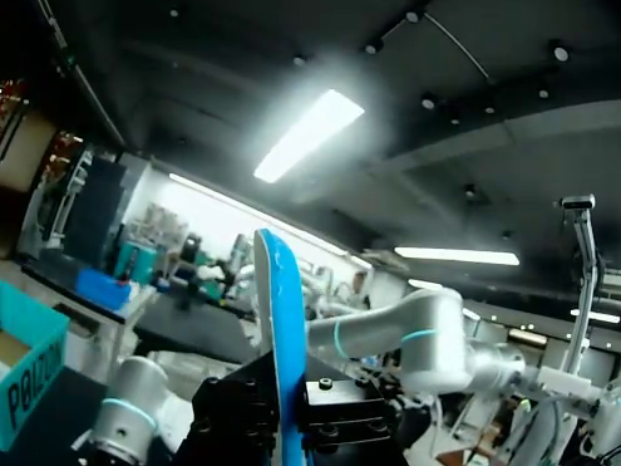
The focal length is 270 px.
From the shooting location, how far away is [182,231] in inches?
177.11

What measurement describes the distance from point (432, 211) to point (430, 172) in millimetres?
902

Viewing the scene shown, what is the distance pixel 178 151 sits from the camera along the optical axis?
14.673 ft

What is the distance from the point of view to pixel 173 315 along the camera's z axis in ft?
4.965

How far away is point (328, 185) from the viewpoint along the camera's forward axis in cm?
396.4

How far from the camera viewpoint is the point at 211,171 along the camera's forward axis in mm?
4643

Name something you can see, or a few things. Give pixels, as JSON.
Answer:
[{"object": "insole", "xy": [281, 367]}]

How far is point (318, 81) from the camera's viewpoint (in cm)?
231.7

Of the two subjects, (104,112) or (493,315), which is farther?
(493,315)

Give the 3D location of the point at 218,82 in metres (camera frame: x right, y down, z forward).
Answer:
(-1.004, -1.781, 2.597)

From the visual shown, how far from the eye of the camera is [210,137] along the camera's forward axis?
381.6 centimetres

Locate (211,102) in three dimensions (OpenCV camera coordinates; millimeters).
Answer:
(-1226, -1723, 2969)

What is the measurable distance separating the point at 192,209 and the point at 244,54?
325.3cm

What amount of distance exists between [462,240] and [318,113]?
3451 mm

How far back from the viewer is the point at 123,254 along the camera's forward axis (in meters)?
1.560

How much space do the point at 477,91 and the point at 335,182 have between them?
244.8cm

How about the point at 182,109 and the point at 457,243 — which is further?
the point at 457,243

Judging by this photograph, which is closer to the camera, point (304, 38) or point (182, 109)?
point (304, 38)
